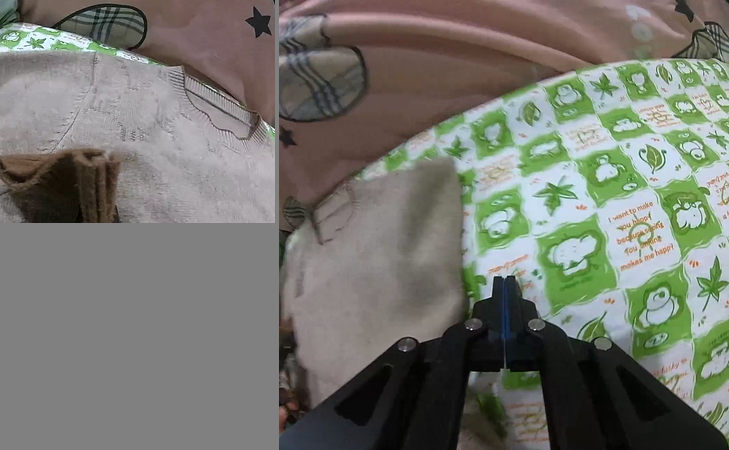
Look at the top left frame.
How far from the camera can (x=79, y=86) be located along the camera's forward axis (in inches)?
7.78

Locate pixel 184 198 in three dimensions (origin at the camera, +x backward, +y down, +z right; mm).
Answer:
(-154, 66, 39)

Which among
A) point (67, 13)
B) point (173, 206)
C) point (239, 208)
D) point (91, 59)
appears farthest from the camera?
point (67, 13)

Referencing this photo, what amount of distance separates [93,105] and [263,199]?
0.23m

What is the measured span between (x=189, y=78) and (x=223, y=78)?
6.1 cm

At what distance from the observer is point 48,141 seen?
13.8cm

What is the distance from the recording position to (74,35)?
0.28 m

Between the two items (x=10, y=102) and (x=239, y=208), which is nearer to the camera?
(x=10, y=102)

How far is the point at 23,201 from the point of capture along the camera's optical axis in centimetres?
8.8

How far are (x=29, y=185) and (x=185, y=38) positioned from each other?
0.28 m

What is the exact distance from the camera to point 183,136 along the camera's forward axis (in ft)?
0.70

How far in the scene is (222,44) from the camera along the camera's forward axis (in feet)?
0.93

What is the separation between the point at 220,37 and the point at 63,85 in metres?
0.23

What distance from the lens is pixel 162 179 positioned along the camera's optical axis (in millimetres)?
152

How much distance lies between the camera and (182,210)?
0.14m

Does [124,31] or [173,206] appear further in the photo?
[124,31]

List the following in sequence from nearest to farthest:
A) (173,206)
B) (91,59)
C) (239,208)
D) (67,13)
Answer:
(173,206), (239,208), (91,59), (67,13)

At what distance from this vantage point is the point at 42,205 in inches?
3.50

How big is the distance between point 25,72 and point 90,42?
0.397 ft

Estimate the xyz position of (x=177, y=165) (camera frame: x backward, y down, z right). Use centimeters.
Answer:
(-17.5, 4.5, 3.5)

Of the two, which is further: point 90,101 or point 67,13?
point 67,13

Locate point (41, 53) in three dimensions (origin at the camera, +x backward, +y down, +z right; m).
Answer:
(-0.194, -0.063, -0.093)

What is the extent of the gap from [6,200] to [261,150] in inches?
12.82
